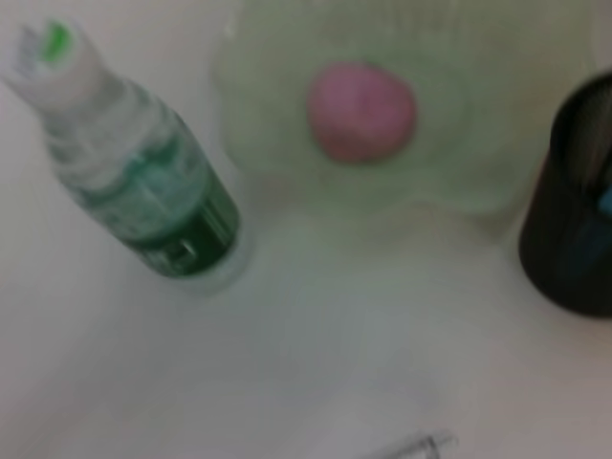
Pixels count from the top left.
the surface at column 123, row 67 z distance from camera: 17.2 inches
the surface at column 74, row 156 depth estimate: 9.0 inches
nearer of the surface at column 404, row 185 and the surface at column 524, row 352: the surface at column 524, row 352
